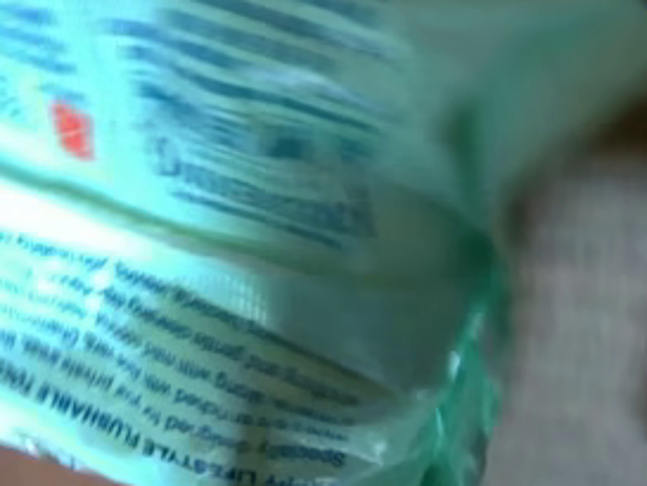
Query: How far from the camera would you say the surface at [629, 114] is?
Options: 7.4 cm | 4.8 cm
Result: 7.4 cm
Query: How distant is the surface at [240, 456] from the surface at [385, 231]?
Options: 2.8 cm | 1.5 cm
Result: 2.8 cm
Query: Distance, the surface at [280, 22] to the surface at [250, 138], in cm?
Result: 1.2 cm
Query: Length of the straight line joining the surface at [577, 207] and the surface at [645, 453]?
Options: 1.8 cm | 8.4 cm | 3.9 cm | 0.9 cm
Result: 3.9 cm
